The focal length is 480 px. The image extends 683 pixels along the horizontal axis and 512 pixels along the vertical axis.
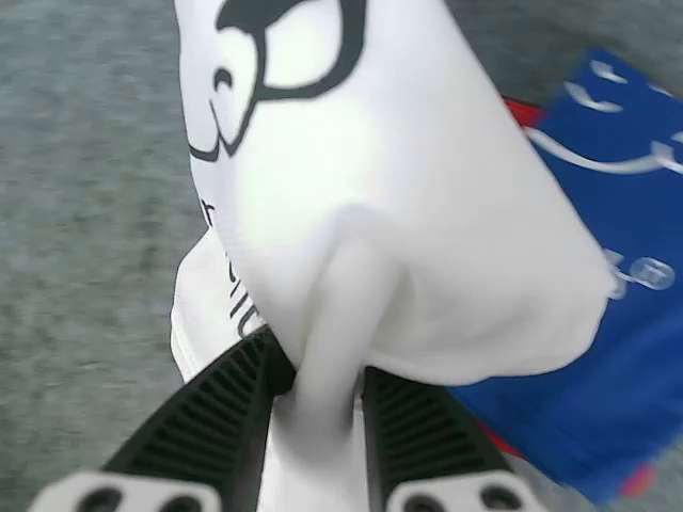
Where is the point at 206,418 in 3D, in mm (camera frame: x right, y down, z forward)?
(-27, 30, 91)

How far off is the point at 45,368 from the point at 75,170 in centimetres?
11.6

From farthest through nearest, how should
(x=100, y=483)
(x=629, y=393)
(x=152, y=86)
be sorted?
(x=152, y=86) > (x=629, y=393) > (x=100, y=483)

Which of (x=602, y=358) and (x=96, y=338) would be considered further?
(x=96, y=338)

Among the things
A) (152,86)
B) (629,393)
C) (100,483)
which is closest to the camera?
(100,483)

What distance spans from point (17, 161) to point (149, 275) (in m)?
0.097

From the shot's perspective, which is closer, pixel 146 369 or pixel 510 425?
pixel 510 425

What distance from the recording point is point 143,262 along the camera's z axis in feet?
0.901

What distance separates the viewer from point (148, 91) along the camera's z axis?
267 mm

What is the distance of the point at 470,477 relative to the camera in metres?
0.078

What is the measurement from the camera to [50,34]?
26.5 cm

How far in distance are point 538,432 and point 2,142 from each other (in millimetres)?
315

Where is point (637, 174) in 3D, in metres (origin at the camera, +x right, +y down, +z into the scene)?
(0.122, -0.035, 0.206)

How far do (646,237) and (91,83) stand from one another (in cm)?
28.9

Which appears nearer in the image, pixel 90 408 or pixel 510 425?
pixel 510 425

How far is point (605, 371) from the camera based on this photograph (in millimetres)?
201

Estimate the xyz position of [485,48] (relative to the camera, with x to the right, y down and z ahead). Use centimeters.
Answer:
(7.3, -11.4, 26.4)

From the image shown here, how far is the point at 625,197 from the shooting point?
0.675 feet

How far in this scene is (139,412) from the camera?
0.282 metres

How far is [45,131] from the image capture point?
0.883ft

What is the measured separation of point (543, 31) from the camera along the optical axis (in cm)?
26.3

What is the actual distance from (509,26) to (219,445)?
0.262 m

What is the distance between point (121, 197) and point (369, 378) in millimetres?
219
